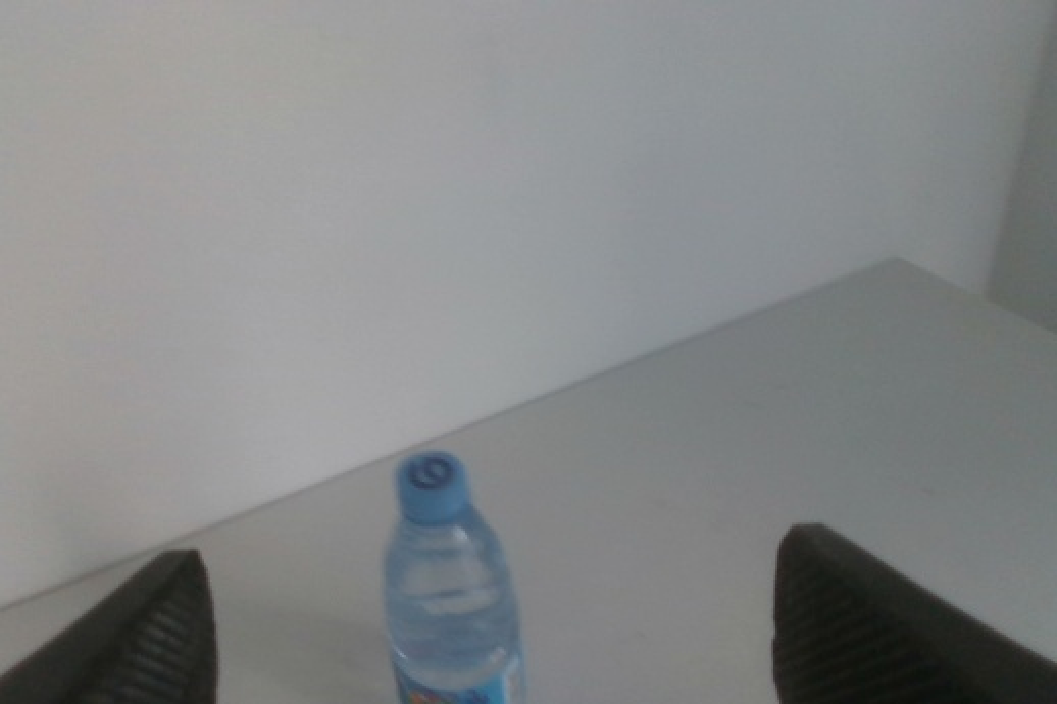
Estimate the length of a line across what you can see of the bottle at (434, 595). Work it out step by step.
Actual size: about 6.0 cm
Endpoints: (383, 601), (513, 588)
Size in pixels = sqrt((513 - 383)^2 + (601 - 588)^2) = 131 px
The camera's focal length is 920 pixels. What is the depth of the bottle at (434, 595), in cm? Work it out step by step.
Distance = focal length * actual size / size in pixels = 920 * 6.0 / 131 = 42.1 cm
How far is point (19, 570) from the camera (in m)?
0.56
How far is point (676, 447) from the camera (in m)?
0.65
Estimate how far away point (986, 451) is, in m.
0.63
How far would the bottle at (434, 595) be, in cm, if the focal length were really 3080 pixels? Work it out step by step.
Distance = focal length * actual size / size in pixels = 3080 * 6.0 / 131 = 141.1 cm
